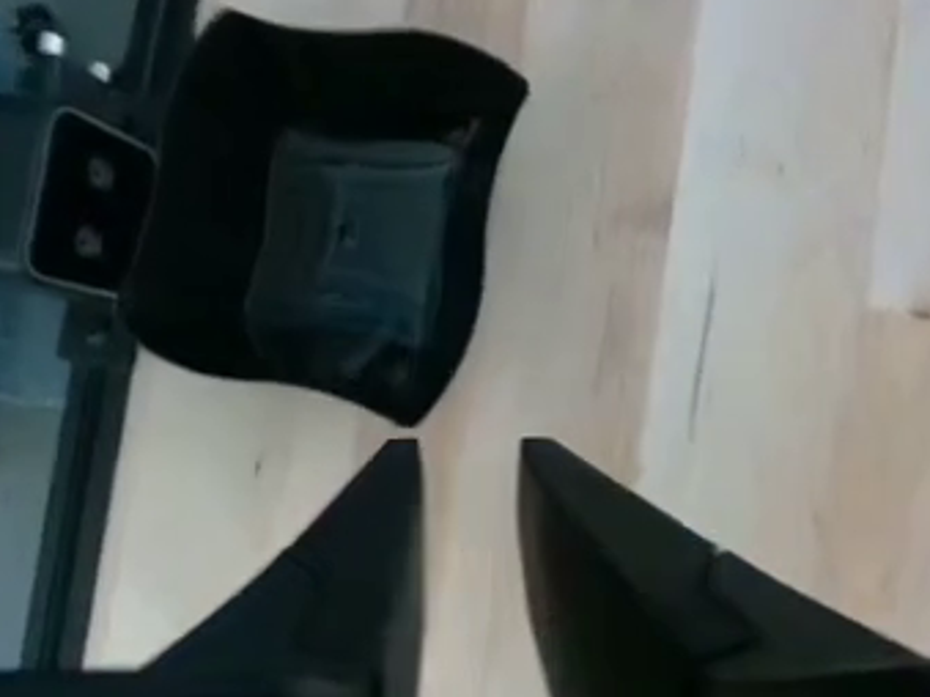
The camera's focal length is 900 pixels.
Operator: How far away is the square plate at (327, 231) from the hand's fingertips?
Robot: 145 millimeters
